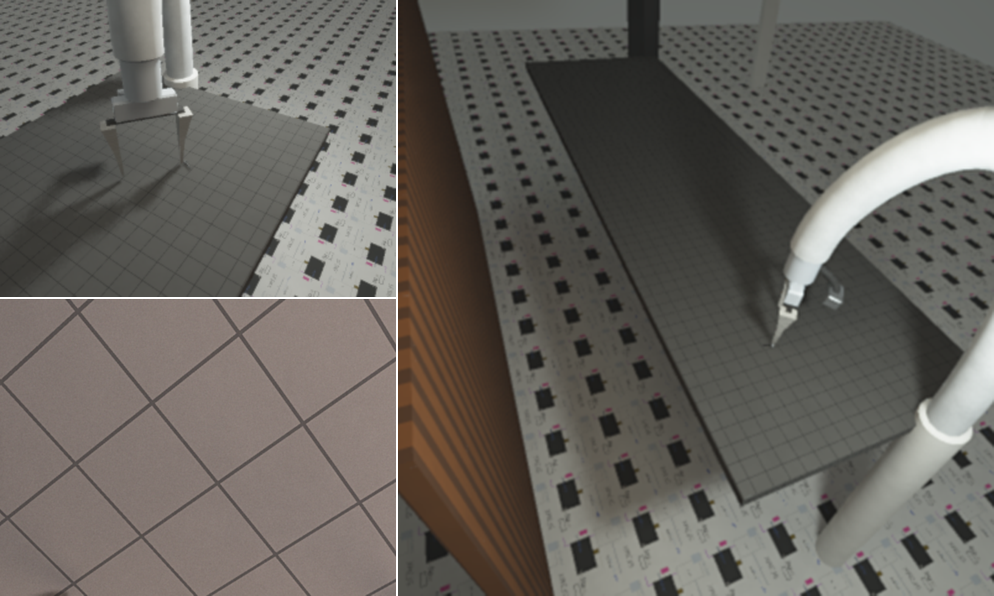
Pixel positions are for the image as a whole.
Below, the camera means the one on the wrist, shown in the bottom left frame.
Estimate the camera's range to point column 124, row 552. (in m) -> Estimated at 0.114 m.
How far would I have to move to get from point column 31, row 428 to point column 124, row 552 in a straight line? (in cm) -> About 4.8 cm apart.
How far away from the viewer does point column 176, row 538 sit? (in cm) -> Somewhere near 11.1 cm.
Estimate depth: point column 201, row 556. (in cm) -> Point column 201, row 556 sits about 11.2 cm away.
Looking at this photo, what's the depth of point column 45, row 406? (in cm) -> Depth: 10.2 cm.
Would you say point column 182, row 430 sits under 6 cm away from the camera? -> No.
